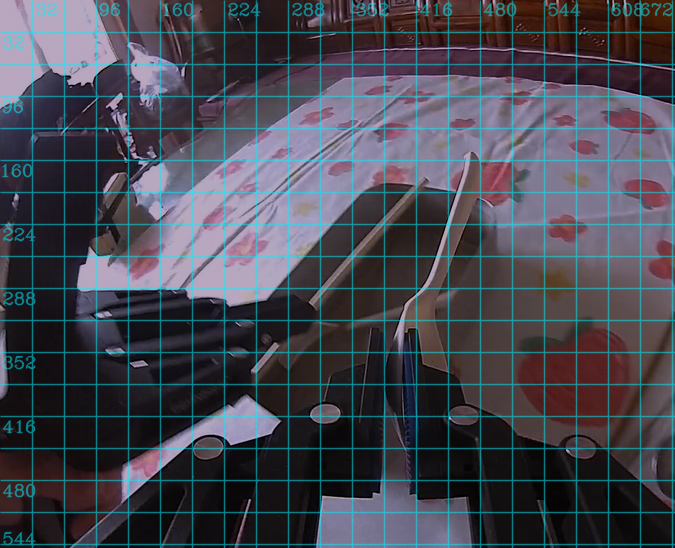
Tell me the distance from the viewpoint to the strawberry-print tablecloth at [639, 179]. Looking through the camera, the strawberry-print tablecloth at [639, 179] is about 28.2 cm away.
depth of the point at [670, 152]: From the look of it, the point at [670, 152] is 28.8 cm from the camera.
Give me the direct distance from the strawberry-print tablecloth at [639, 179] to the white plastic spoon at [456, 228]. Measured point to point, the strawberry-print tablecloth at [639, 179] and the white plastic spoon at [456, 228] are 28.7 cm apart.
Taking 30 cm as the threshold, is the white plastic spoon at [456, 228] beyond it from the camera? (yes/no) no
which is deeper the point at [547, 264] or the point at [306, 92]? Of the pair the point at [547, 264] and the point at [306, 92], the one farther out is the point at [306, 92].
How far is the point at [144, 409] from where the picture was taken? Looking through the camera, the point at [144, 409] is about 10.0 cm away.
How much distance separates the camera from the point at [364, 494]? From the lens, the point at [364, 494] is about 6.8 cm away.
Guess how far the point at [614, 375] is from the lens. The distance from the camera to the point at [614, 375] is 18.7 cm.
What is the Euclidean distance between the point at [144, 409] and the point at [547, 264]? Taking depth into account, the point at [144, 409] and the point at [547, 264] are 28.4 cm apart.
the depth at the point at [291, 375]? The depth at the point at [291, 375] is 27.0 cm.
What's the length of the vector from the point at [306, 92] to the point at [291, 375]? The straight-line distance between the point at [306, 92] and the point at [291, 375] is 68.8 cm.
